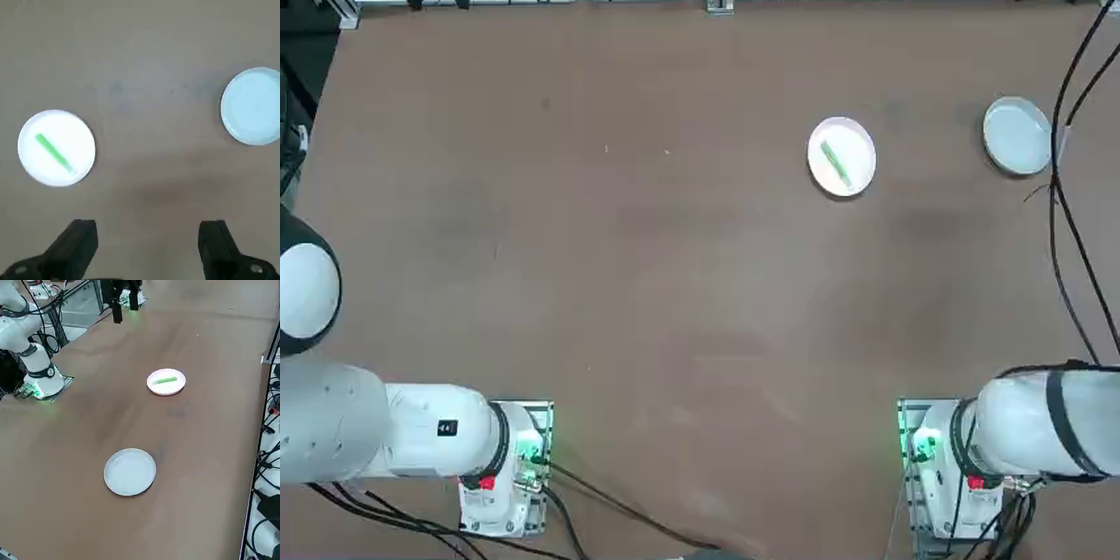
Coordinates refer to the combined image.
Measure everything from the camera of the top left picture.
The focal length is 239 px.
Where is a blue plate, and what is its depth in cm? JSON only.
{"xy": [258, 106], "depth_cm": 58.2}
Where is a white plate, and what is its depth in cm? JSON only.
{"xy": [75, 137], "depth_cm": 57.3}
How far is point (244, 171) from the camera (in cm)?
60.8
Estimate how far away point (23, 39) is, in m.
0.544
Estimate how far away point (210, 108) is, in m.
0.584
